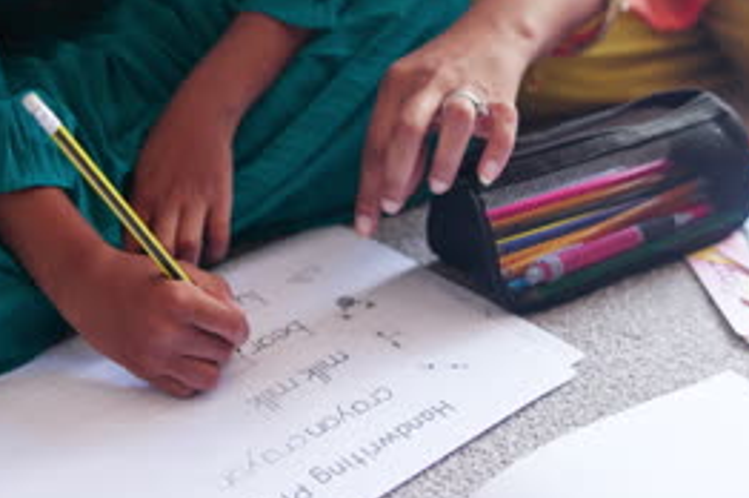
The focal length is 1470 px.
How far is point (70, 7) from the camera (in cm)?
100.4
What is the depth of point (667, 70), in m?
1.140
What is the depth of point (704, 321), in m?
0.851
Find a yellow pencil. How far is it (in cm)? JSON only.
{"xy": [104, 187], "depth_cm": 73.6}
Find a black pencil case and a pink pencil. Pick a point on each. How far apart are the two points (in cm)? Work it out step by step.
Black pencil case: pixel (598, 198), depth: about 85.8 cm
Pink pencil: pixel (610, 244), depth: about 86.3 cm
Offset across the image: about 2.8 cm
Depth offset = 86.3 - 85.8 = 0.5 cm
Distance = sqrt(offset across the image^2 + depth offset^2) = sqrt(2.8^2 + 0.5^2) = 2.8 cm
